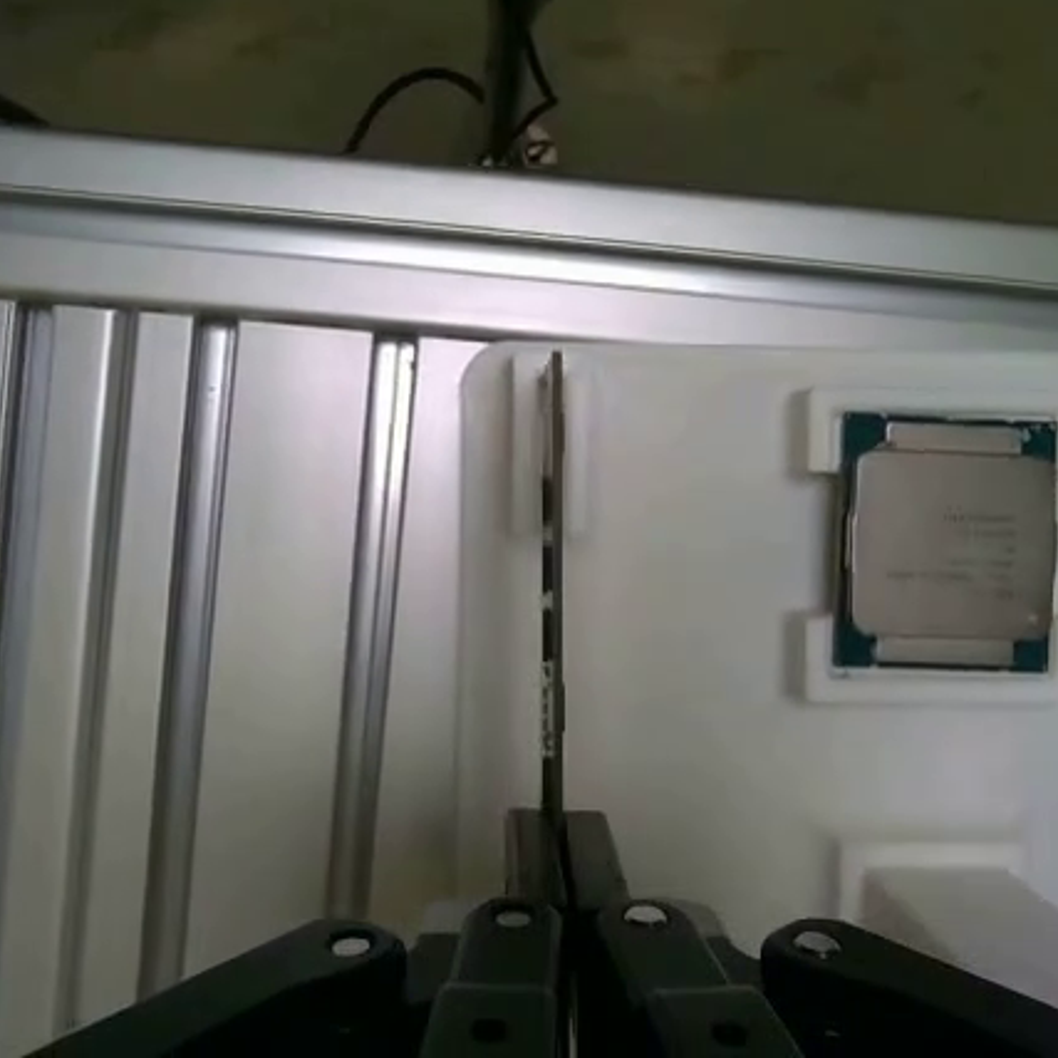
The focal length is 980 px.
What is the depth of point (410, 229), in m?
0.221
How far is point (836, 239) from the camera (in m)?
0.222
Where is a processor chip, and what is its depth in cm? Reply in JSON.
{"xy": [947, 514], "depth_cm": 19.9}
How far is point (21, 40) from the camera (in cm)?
107.6
